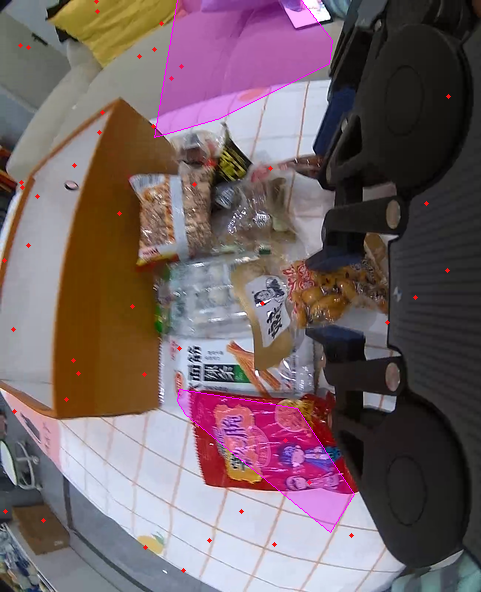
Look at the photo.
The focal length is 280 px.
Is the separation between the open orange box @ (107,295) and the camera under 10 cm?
no
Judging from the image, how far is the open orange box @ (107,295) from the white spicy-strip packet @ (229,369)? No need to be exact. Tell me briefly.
Just about 11 cm.
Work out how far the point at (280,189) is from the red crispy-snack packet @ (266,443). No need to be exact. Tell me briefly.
Estimated: 19 cm.
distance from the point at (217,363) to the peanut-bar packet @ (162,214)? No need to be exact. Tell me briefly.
About 12 cm apart.
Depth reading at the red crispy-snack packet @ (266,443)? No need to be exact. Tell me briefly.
Estimated at 16 cm.
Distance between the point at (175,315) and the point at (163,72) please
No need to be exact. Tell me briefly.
Roughly 54 cm.
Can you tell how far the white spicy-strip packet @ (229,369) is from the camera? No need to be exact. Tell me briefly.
Somewhere near 20 cm.
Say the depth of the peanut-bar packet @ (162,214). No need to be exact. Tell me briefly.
20 cm or so.
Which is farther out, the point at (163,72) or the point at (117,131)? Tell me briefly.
the point at (163,72)
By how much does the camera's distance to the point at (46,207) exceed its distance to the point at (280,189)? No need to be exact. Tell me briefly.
10 cm behind.
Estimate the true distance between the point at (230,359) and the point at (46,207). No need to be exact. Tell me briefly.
Approximately 35 cm.
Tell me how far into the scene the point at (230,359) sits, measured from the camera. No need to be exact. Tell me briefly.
Its depth is about 21 cm.
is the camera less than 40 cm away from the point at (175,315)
yes
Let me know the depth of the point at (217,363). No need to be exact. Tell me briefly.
Its depth is about 21 cm.
